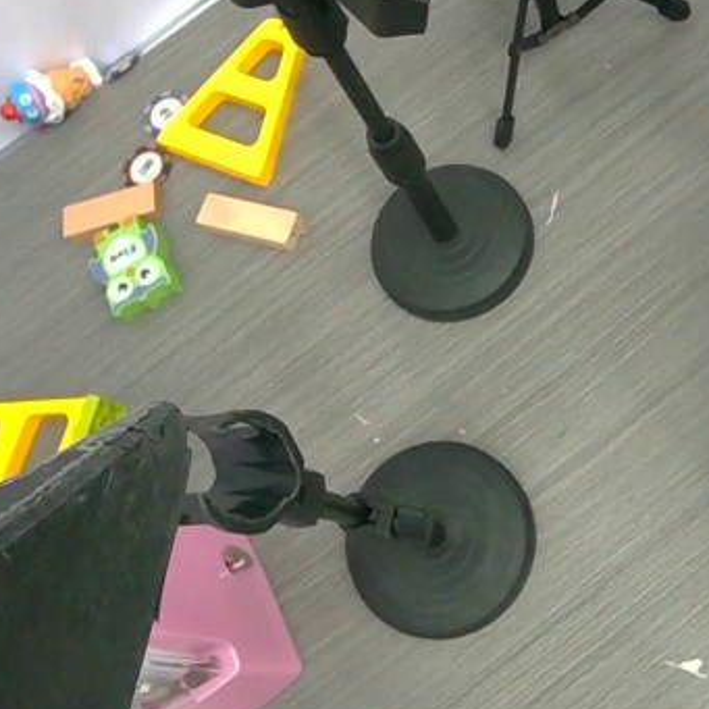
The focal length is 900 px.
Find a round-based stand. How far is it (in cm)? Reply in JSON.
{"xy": [435, 587], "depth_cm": 51.6}
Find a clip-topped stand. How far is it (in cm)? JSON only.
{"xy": [454, 238], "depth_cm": 58.9}
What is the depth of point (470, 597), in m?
0.512
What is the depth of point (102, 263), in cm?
64.1
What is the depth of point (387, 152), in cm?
47.2
